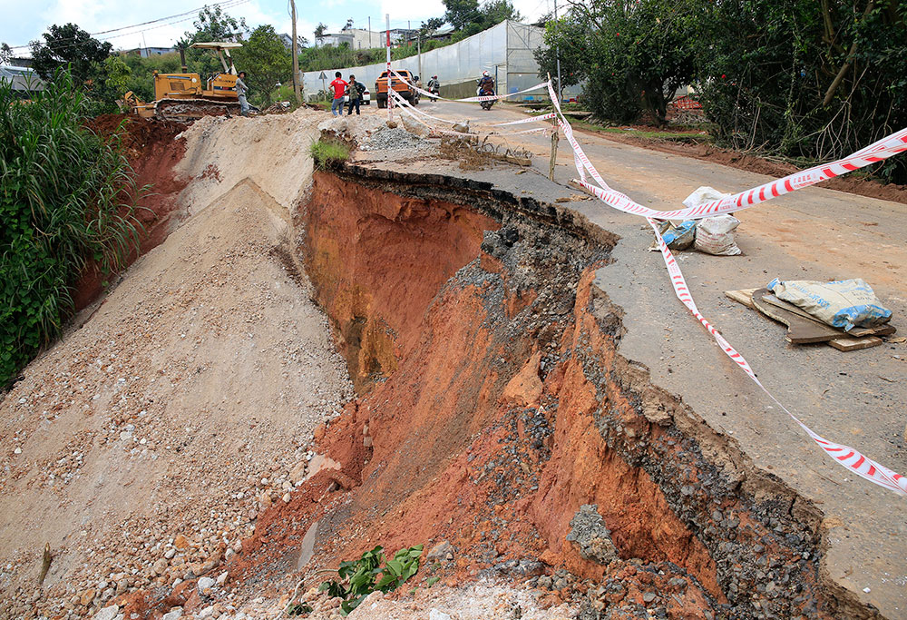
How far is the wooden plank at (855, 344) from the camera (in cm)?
306.1
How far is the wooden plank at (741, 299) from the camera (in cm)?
364.3
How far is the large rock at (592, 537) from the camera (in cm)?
262.9
